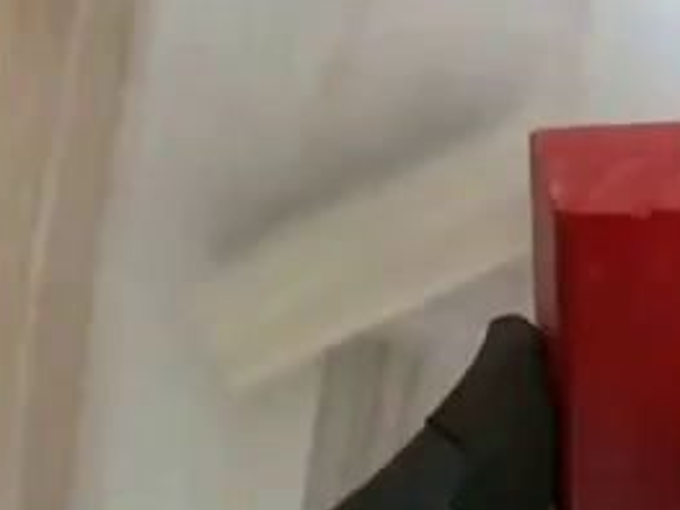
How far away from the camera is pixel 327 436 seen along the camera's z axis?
0.20 m

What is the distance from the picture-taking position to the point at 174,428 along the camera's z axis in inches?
8.18

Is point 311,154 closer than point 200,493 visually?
Yes

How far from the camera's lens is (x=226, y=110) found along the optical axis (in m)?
0.19

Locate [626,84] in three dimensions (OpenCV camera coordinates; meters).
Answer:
(0.059, -0.035, 0.163)

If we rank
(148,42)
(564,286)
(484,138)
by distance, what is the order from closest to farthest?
1. (564,286)
2. (484,138)
3. (148,42)

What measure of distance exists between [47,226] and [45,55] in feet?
0.13

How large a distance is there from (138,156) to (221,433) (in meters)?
0.07

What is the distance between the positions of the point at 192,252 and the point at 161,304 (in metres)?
0.01

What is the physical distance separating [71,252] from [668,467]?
0.17m

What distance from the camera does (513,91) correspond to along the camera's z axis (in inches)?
6.73

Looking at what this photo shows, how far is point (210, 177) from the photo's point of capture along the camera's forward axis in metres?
0.20

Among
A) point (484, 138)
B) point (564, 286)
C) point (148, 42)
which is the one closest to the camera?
point (564, 286)

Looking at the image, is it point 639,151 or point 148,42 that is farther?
point 148,42

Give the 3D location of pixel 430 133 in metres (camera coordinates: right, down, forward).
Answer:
(0.020, -0.026, 0.178)

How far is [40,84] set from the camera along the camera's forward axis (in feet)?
0.68

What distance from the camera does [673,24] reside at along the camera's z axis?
0.520 ft

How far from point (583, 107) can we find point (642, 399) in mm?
106

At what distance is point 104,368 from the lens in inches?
8.33

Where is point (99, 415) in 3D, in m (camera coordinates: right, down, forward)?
(-0.055, 0.037, 0.214)

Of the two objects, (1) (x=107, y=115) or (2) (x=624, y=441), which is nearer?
(2) (x=624, y=441)

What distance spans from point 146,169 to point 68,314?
0.04m

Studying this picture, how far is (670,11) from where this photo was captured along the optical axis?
15.8 centimetres
